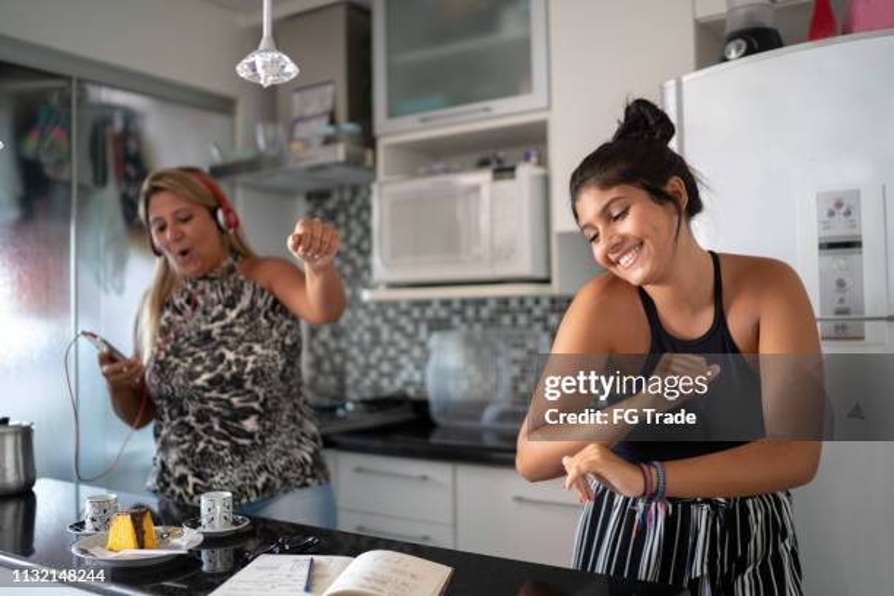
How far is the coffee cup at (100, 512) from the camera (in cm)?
144.6
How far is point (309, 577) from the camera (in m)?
1.151
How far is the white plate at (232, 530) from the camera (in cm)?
143.5
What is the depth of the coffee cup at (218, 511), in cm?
141.1
